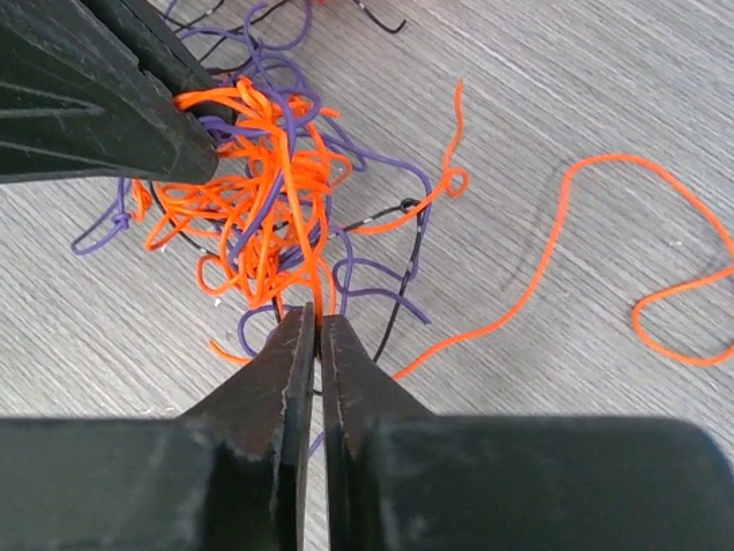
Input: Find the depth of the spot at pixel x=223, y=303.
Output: approximately 24.9 cm
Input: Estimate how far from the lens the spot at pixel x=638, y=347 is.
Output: approximately 23.9 cm
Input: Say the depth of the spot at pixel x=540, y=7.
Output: approximately 25.4 cm
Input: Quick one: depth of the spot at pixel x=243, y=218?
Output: approximately 16.4 cm
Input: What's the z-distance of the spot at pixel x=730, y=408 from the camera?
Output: approximately 23.6 cm
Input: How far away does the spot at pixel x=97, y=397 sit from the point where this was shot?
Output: approximately 24.8 cm
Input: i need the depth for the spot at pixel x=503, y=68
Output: approximately 25.2 cm
